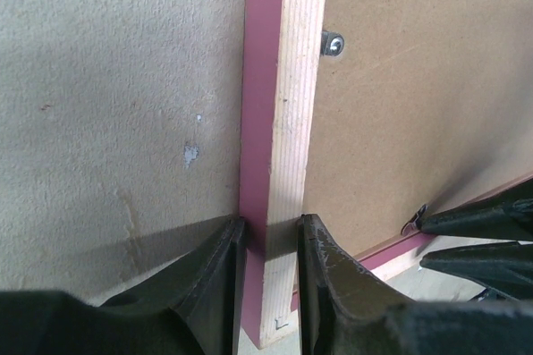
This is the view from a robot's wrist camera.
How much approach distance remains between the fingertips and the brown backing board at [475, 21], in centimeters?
about 8.5 cm
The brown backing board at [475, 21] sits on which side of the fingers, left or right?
right
